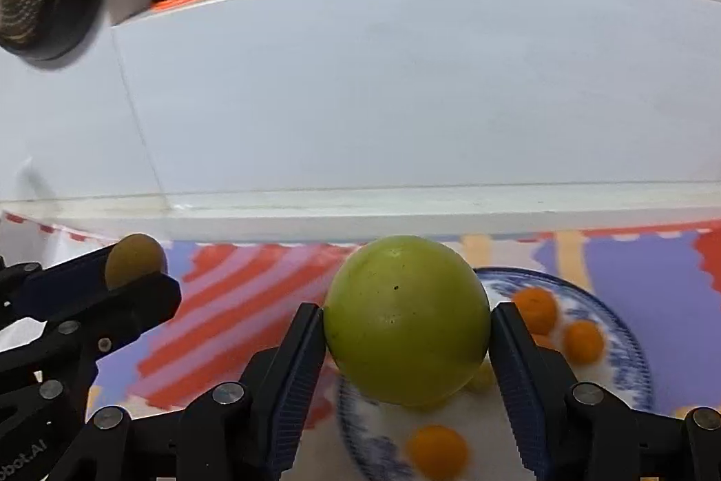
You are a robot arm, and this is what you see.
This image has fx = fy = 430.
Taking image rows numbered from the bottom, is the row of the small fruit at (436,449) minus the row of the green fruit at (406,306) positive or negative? negative
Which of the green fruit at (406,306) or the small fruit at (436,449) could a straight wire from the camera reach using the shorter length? the green fruit
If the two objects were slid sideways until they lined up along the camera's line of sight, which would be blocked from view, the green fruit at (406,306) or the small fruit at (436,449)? the small fruit
